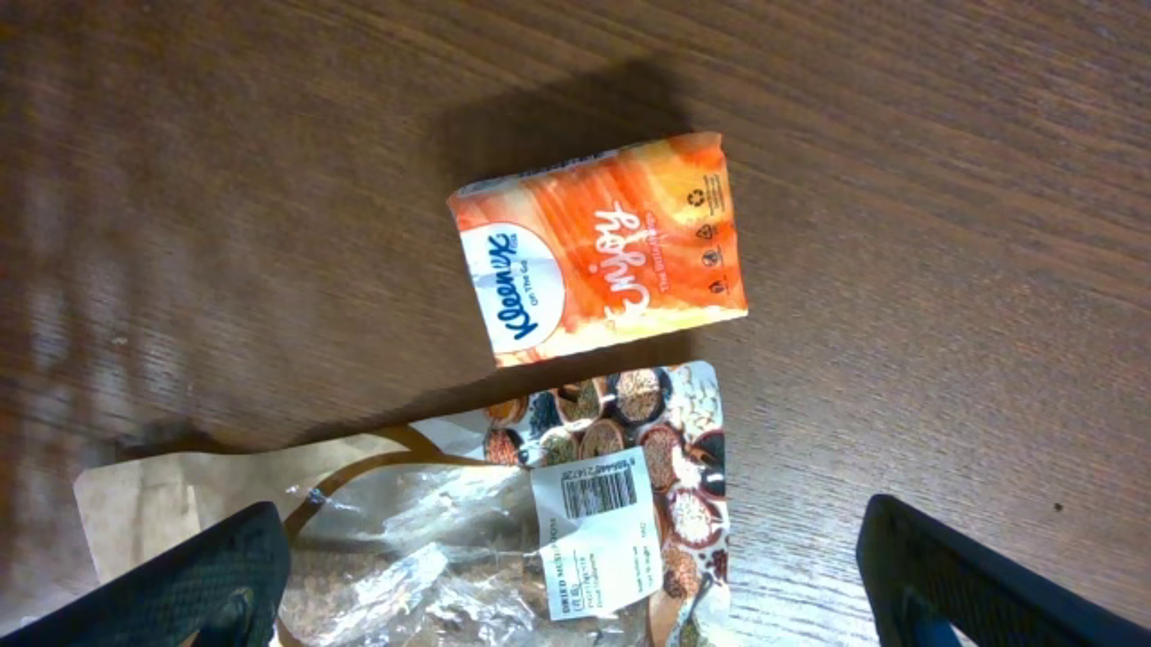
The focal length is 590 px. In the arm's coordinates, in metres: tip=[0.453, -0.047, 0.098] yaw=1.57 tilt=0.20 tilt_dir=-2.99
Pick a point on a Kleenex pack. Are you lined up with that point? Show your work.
Kleenex pack: at (603, 252)
Spot straight below the gripper: (583, 347)
Offset right in the picture ~ 0.005 m
Offset up in the picture ~ 0.036 m
Picture right, in the arm's axes = (cos(yaw), sin(yaw)) = (cos(1.57), sin(1.57)) = (0.001, 1.000)
Picture up, in the arm's axes = (-sin(yaw), cos(yaw)) = (-1.000, 0.001)
Move = offset right * picture right + offset up * picture up = 0.005 * (0.001, 1.000) + 0.036 * (-1.000, 0.001) = (-0.036, 0.005) m
New position = tip + move = (0.453, -0.047) + (-0.036, 0.005) = (0.417, -0.042) m
Length of the move = sqrt((-0.036)**2 + 0.005**2) = 0.036 m
Lined up (within 0.02 m)? 0.036 >= 0.02, so no
